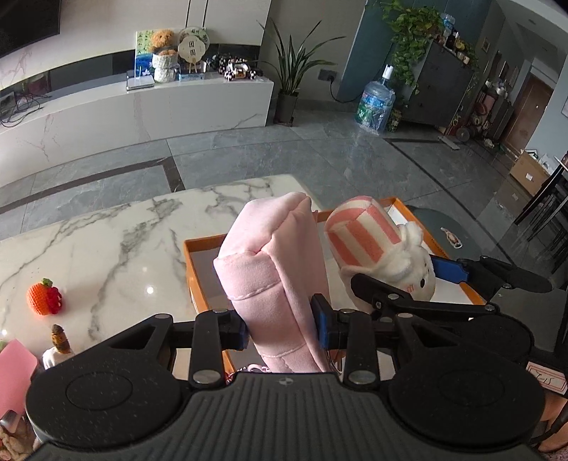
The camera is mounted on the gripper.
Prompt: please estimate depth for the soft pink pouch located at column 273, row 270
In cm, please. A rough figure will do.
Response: 11 cm from the camera.

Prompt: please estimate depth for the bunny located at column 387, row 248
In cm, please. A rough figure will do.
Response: 18 cm from the camera.

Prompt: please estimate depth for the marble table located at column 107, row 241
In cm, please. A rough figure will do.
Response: 34 cm from the camera.

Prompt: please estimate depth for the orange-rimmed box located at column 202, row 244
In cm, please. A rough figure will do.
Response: 24 cm from the camera.

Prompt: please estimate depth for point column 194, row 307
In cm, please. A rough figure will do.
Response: 31 cm from the camera.

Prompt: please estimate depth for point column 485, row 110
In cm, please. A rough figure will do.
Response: 317 cm from the camera.

